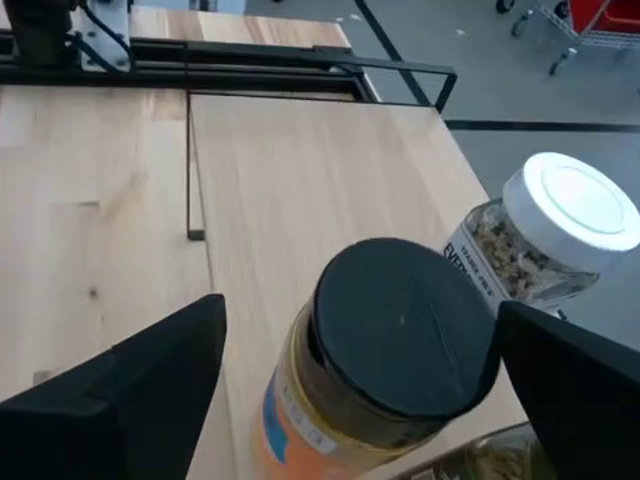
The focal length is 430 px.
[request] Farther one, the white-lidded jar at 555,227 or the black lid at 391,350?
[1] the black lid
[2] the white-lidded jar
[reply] [2]
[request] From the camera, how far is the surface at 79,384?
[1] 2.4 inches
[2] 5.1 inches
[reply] [1]
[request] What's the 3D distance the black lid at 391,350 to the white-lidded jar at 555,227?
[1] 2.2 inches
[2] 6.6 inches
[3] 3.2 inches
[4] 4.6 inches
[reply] [3]
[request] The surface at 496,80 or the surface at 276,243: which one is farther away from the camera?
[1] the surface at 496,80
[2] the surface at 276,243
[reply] [1]
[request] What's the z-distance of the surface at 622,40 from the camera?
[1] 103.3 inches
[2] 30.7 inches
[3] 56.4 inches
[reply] [1]
